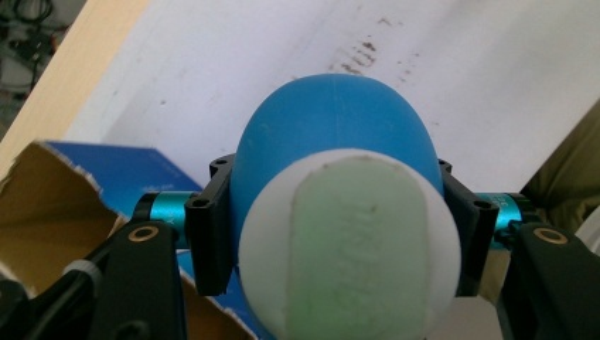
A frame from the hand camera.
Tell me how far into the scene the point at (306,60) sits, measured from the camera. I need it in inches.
Somewhere near 14.6 in.
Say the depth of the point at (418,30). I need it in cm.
The depth is 35.2 cm.
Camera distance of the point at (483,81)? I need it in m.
It's about 0.345 m away.
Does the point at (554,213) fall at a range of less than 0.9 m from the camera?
yes
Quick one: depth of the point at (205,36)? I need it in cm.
It's 38.5 cm away.
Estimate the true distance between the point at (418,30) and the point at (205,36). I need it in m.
approx 0.257 m
